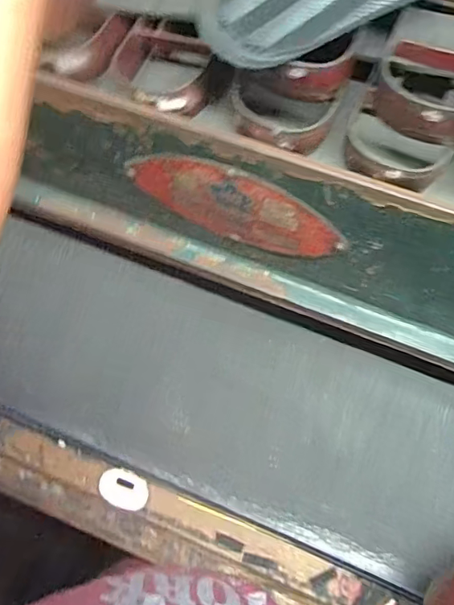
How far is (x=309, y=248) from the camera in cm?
50.1

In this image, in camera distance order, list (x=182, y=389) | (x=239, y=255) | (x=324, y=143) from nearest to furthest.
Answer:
(x=324, y=143), (x=239, y=255), (x=182, y=389)

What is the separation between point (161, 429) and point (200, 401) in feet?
0.194

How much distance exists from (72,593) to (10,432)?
34.0 cm

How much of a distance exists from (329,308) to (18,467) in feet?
1.441

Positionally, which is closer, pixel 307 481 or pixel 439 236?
pixel 439 236

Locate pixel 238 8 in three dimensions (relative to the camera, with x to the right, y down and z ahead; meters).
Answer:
(0.008, -0.217, 0.347)

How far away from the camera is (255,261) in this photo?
586 millimetres

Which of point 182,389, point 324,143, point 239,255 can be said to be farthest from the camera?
point 182,389

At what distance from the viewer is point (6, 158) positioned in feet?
0.919

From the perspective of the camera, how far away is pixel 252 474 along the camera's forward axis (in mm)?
604

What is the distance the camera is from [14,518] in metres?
0.662

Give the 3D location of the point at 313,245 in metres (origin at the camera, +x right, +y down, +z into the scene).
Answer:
(0.090, -0.059, 0.493)

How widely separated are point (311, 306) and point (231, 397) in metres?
0.164

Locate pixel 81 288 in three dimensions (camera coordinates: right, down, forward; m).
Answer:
(-0.199, -0.020, 0.679)

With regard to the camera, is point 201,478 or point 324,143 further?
point 201,478

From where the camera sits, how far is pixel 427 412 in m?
0.615

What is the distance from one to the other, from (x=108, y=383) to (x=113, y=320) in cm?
8.3

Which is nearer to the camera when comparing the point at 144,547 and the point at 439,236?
the point at 439,236

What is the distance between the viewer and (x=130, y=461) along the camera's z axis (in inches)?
24.11

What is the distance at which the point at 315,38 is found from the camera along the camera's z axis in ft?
1.143

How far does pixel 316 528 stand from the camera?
57.0cm

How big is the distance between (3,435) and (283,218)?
0.503m
